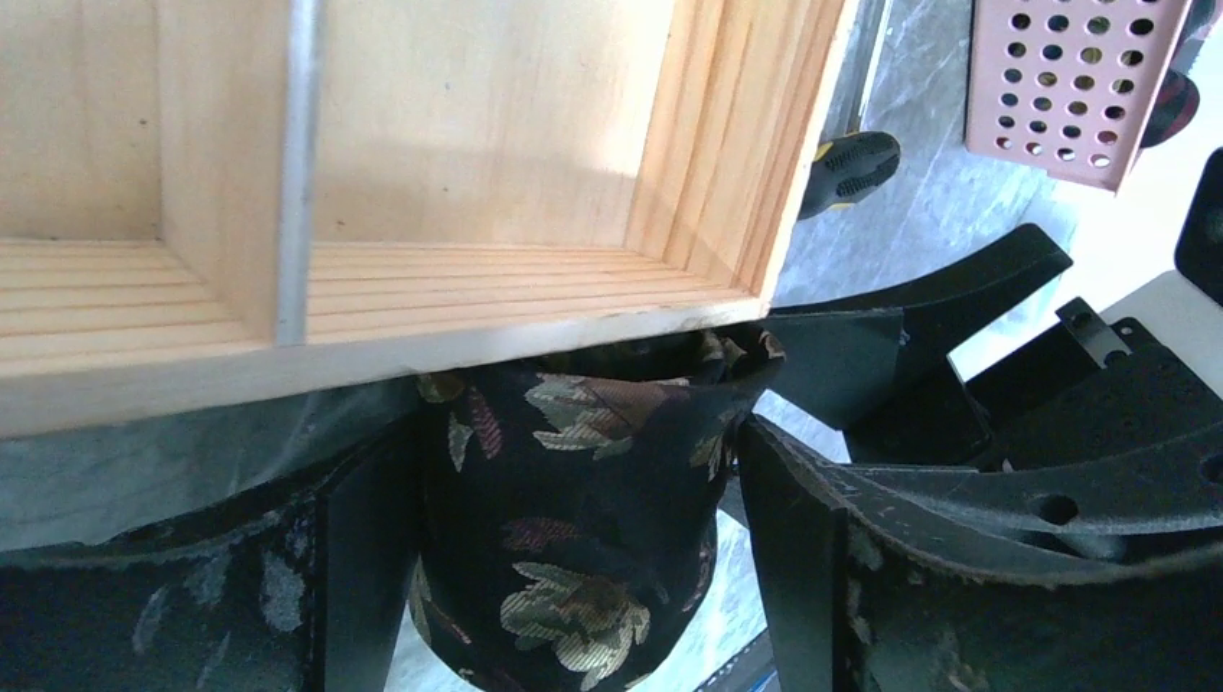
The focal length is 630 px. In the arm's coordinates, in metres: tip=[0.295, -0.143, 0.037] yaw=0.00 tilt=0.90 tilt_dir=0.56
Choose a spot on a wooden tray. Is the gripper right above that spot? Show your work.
Wooden tray: pixel (354, 191)
Spot straight below the gripper: (584, 422)
Gap right in the picture ≈ -0.037 m
Gap up in the picture ≈ 0.057 m
Picture right, in the arm's axes = (cos(yaw), sin(yaw)) = (cos(0.00), sin(0.00)) = (1.000, 0.000)
Picture up, in the arm's axes = (-sin(yaw), cos(yaw)) = (0.000, 1.000)
Move = gap right · picture right + gap up · picture up = -0.037 · (1.000, 0.000) + 0.057 · (0.000, 1.000) = (-0.037, 0.057) m
New position = tip + move = (0.295, -0.143) + (-0.037, 0.057) = (0.258, -0.086) m
Length of the move = √((-0.037)² + 0.057²) = 0.068 m
Lined up (within 0.02 m)? 0.068 ≥ 0.02, so no
